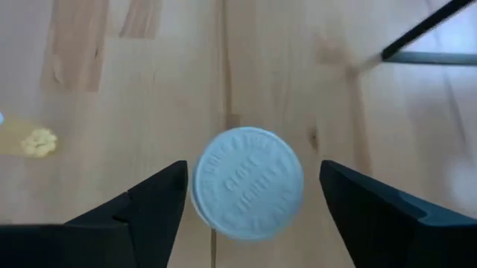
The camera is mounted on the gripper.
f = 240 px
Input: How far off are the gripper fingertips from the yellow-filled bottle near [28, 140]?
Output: The fingertips are 0.172m from the yellow-filled bottle near [28, 140].
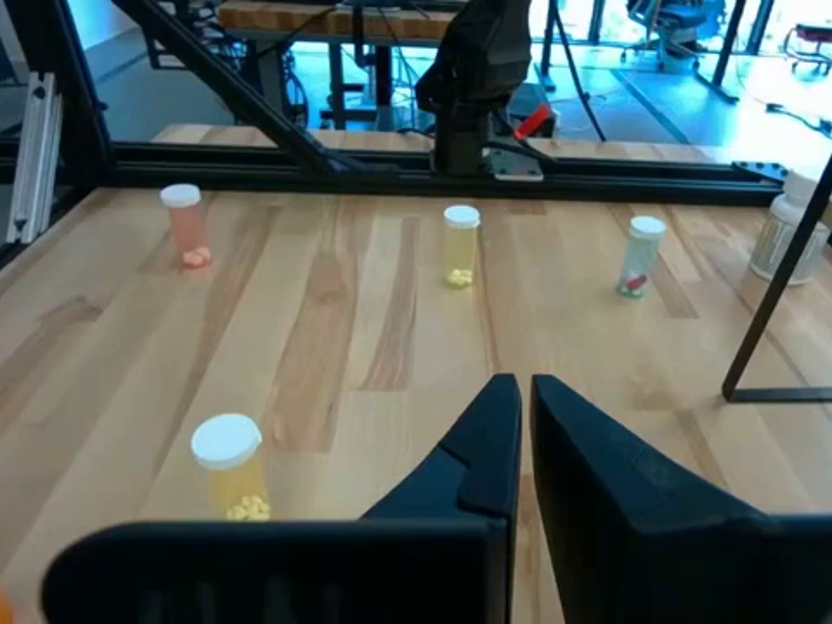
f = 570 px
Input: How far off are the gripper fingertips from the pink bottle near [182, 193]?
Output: The fingertips are 0.411m from the pink bottle near [182, 193].
